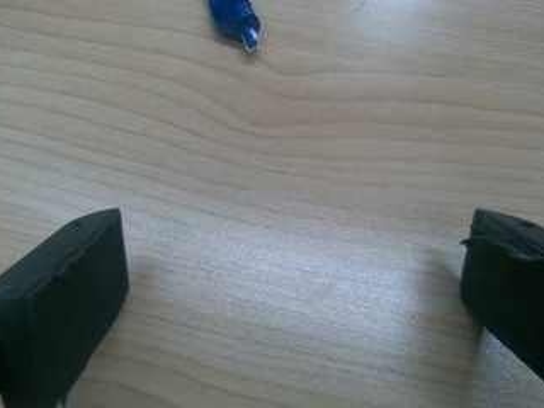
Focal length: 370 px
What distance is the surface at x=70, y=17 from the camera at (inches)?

5.8 in from the camera.

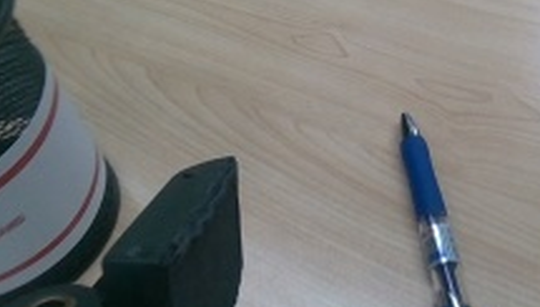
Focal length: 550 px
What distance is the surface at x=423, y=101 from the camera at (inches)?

9.7 in from the camera.

